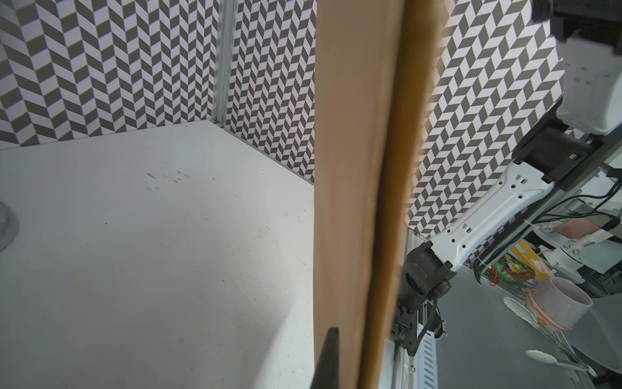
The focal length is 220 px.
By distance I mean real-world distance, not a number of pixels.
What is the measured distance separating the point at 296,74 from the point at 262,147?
264 mm

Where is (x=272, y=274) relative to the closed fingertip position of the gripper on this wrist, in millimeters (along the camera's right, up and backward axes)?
(-100, -73, -317)

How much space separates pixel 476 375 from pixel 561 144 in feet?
1.338

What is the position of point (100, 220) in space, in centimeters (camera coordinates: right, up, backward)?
(-37.0, -2.4, -35.7)

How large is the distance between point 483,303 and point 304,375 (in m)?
0.527

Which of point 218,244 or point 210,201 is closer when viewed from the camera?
point 218,244

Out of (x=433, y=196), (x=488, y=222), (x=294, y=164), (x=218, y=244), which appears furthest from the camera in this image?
(x=294, y=164)

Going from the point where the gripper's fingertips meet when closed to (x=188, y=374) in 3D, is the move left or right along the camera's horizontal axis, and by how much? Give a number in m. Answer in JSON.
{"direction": "left", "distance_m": 0.170}

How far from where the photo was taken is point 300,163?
74.4 cm

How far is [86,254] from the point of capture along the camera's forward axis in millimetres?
315

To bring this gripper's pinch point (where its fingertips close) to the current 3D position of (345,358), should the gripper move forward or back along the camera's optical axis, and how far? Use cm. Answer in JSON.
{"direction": "back", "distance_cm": 2.2}

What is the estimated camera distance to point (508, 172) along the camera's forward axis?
33.9 cm

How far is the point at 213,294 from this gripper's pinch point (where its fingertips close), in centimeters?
31.7

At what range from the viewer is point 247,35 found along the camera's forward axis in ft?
2.057

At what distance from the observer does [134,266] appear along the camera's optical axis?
328 millimetres

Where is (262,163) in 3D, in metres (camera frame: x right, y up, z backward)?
(-0.192, 0.118, -0.665)

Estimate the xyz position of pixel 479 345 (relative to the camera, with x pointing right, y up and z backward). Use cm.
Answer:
(33.7, -28.7, -47.6)

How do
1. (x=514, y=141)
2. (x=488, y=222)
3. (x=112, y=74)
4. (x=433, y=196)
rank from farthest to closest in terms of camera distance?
(x=433, y=196)
(x=514, y=141)
(x=112, y=74)
(x=488, y=222)

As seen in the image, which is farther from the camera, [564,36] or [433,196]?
[433,196]

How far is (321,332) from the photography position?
0.123m

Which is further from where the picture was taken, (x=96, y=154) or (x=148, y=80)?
(x=148, y=80)

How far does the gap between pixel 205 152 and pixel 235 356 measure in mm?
494

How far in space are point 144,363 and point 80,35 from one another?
55.1 cm

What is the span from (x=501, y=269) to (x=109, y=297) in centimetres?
87.2

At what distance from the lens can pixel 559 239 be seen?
92.0 cm

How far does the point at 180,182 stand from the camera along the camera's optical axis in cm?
48.6

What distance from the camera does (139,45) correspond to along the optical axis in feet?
1.610
